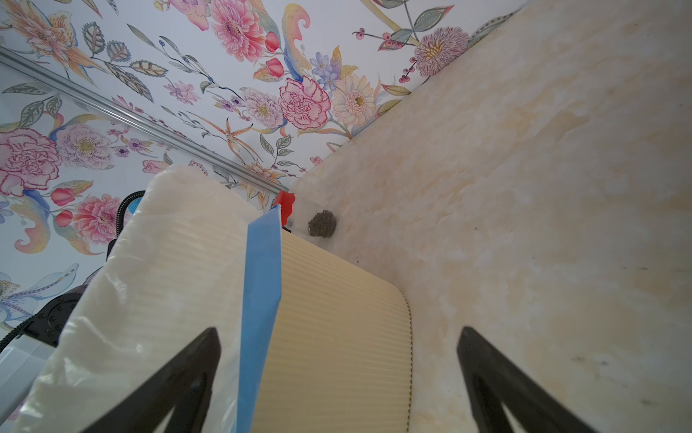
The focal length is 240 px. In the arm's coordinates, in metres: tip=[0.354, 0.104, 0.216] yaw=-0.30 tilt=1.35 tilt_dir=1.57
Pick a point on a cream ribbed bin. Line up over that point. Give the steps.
Cream ribbed bin: at (337, 318)
Where the gripper would land: (548, 396)
Error right in the image ≈ -0.113 m
Error up in the image ≈ 0.058 m
Image right, in the arm's axes = (cos(yaw), sin(yaw)) = (cos(-0.30), sin(-0.30)) = (0.955, -0.296)
Image up, in the arm's axes = (-sin(yaw), cos(yaw)) = (0.296, 0.955)
Move = error right × image right + error up × image up = -0.113 × (0.955, -0.296) + 0.058 × (0.296, 0.955) = (-0.091, 0.089) m
Goal = tip + move = (0.354, 0.104) + (-0.091, 0.089) = (0.263, 0.193) m
Distance to move = √((-0.091)² + 0.089²) = 0.127 m
Lined up already (within 0.02 m)? 0.127 ≥ 0.02, so no
